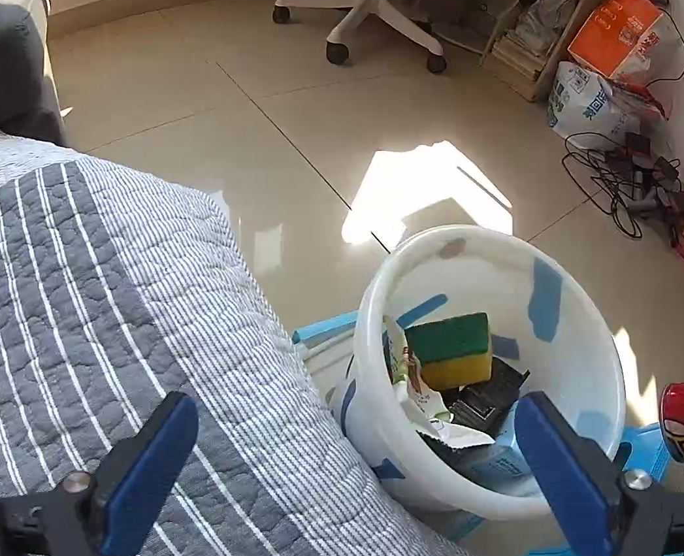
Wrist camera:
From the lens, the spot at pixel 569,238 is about 78 centimeters away.
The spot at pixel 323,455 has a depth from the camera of 20 centimeters.
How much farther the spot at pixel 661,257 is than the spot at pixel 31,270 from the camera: 64 centimeters.
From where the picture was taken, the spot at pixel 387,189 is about 73 centimeters away.
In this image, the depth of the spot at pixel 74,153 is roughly 29 centimeters.
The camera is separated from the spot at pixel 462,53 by 124 centimeters.
